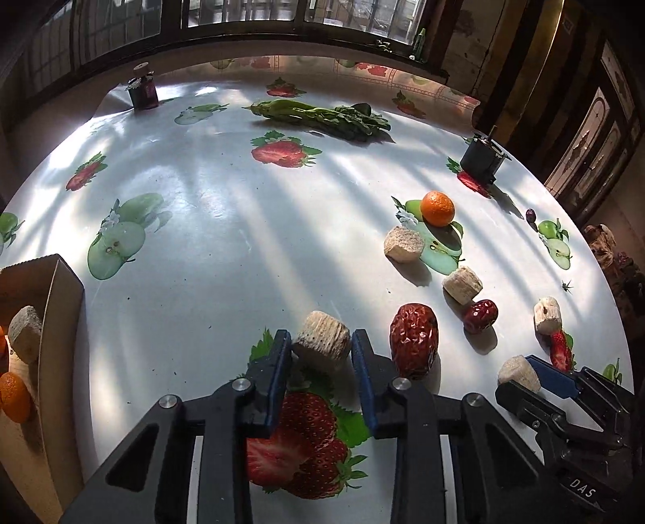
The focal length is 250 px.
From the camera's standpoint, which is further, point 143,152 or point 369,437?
point 143,152

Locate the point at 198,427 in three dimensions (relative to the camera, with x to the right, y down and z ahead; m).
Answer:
(-0.041, 0.052, 0.063)

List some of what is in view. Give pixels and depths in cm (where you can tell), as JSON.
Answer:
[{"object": "cardboard box", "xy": [61, 323]}, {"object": "bench", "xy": [226, 250], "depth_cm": 15.7}, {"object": "pale chunk", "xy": [25, 339]}, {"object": "beige chunk", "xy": [323, 345], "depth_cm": 10.9}]

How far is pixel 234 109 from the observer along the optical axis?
0.301 meters

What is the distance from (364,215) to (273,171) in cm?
9.4

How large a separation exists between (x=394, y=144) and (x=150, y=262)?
1.052 ft

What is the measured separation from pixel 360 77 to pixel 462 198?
35.9 cm

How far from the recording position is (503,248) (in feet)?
0.713

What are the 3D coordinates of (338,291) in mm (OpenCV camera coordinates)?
(10, 12, 154)

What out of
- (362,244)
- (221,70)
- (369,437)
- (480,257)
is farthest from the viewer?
(221,70)

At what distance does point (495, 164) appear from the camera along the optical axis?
0.269m

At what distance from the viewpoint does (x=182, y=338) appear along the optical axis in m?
0.119

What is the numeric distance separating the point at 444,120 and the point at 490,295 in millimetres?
480

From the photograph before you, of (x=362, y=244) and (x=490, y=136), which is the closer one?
(x=362, y=244)

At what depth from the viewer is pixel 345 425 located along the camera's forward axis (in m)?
0.109

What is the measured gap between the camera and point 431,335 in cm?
12.1

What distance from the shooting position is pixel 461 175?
0.293 meters

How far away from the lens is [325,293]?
15.2 centimetres
